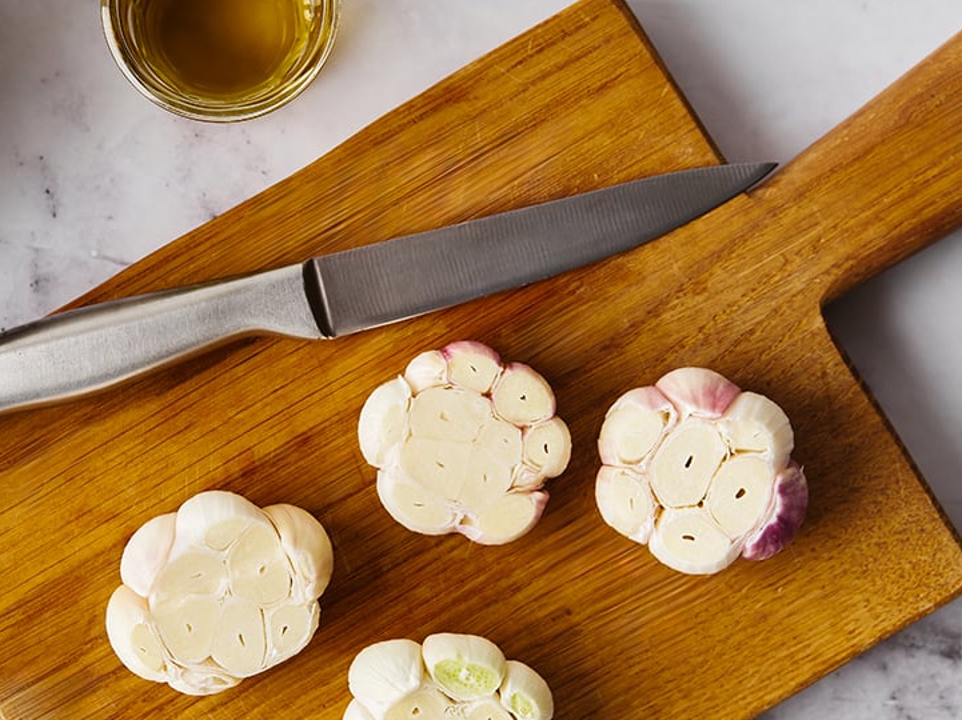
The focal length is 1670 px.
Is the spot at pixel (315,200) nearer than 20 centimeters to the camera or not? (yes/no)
no
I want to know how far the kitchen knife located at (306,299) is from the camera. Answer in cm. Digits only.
43
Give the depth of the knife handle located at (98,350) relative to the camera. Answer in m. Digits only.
0.42
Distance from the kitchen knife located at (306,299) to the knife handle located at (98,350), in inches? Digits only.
2
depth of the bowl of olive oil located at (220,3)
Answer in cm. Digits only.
45
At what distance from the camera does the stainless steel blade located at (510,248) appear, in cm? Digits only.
43
